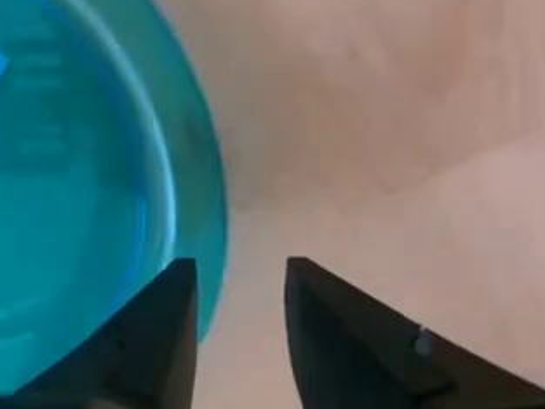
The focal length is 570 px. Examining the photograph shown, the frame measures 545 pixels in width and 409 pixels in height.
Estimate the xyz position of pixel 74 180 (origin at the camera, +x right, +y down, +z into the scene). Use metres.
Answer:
(-0.044, -0.005, 0.121)

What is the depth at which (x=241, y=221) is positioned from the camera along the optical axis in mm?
133

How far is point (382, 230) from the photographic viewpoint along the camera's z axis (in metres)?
0.138

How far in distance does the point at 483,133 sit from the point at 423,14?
1.17 inches

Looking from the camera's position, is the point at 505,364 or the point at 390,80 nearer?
the point at 390,80

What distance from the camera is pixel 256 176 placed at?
129 mm

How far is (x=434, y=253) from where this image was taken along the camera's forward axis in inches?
5.58

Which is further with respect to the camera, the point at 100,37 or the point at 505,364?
the point at 505,364

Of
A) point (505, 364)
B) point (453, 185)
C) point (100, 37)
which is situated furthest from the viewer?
point (505, 364)

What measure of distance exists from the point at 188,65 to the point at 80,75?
0.89 inches

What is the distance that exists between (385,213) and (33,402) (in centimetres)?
11.0

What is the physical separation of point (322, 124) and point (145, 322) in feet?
0.218

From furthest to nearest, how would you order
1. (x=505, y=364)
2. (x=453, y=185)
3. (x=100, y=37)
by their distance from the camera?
(x=505, y=364) > (x=453, y=185) > (x=100, y=37)

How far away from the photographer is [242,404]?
15.5cm

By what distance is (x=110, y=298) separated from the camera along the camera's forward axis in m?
0.133

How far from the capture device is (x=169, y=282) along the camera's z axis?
0.091 m

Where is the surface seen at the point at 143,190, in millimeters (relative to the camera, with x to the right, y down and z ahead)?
(-29, -3, 123)

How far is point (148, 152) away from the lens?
0.120 meters

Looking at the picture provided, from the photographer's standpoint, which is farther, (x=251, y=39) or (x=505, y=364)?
(x=505, y=364)

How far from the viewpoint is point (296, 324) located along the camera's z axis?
3.90 inches

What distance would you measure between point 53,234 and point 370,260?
0.247ft

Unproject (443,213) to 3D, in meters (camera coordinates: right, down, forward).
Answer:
(0.038, 0.002, 0.138)

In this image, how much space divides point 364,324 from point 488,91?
70 millimetres
